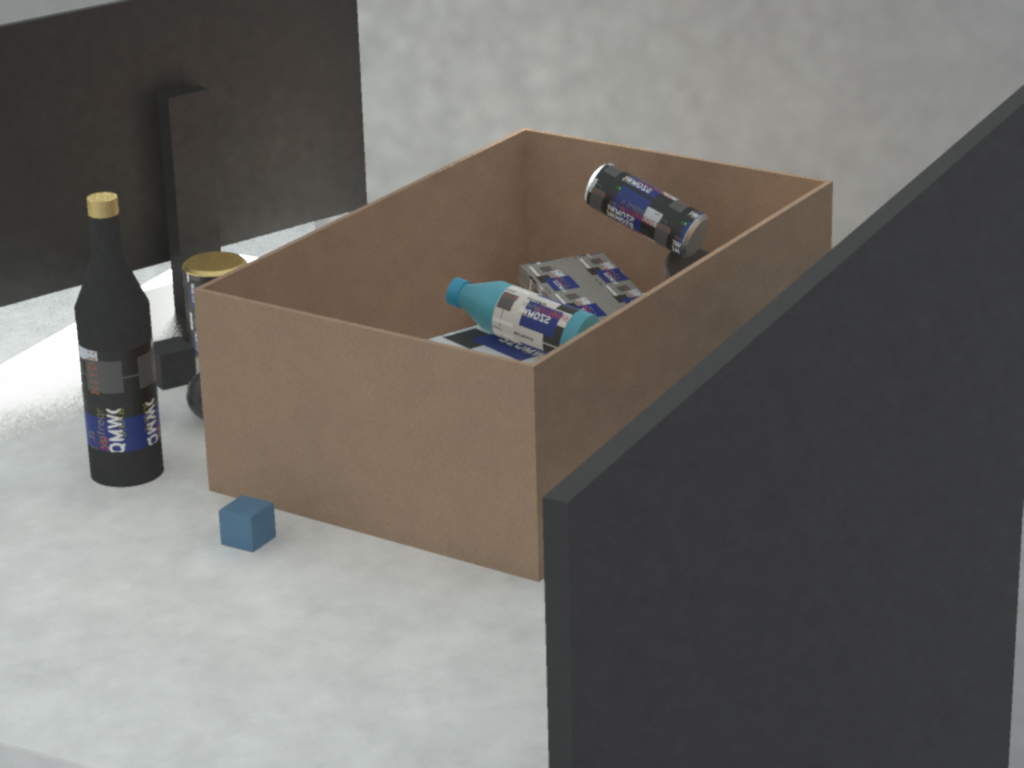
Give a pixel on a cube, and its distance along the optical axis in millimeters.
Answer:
(174,362), 2905 millimeters

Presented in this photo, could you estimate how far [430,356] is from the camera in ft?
8.000

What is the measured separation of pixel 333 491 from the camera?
2568mm

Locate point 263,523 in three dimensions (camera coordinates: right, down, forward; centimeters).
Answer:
(-24.1, 13.6, 253.8)

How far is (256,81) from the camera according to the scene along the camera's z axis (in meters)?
3.077

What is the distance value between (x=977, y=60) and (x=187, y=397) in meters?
1.001

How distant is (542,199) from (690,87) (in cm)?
29.9

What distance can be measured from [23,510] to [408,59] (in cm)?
101.8

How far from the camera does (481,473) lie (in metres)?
2.453

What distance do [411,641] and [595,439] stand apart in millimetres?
284

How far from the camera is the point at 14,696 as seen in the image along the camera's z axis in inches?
90.04

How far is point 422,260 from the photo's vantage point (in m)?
2.902

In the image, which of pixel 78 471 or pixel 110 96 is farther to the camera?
pixel 110 96

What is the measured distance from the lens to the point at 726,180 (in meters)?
2.901

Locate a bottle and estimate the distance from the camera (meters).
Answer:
(519,313), 2.664 meters

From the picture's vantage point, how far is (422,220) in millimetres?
2887

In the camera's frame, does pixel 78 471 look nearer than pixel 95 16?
Yes

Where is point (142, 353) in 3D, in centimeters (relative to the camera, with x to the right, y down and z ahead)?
(-37.3, -3.1, 263.6)

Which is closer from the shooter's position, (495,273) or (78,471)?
(78,471)
